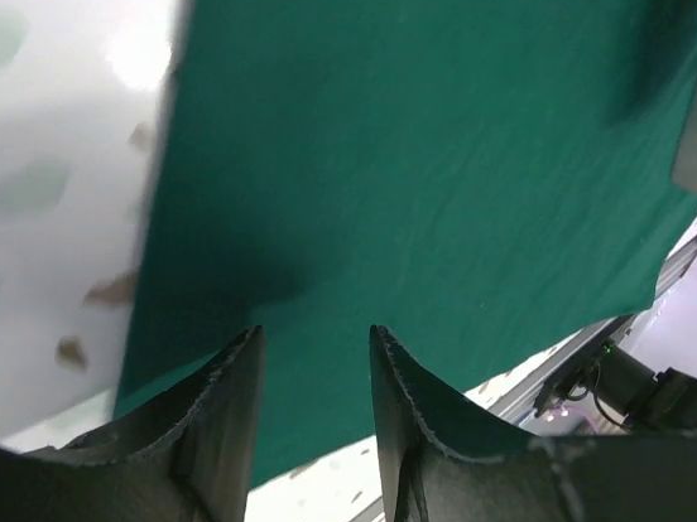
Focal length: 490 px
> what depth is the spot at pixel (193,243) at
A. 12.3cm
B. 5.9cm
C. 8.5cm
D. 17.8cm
A
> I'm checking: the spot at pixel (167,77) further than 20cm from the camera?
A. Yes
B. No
B
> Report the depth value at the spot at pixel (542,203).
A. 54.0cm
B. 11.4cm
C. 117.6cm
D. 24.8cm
D
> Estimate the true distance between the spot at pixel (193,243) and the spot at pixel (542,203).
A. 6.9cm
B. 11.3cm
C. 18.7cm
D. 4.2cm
C
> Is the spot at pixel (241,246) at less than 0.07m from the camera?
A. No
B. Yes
A
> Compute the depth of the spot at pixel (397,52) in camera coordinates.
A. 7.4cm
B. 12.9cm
B
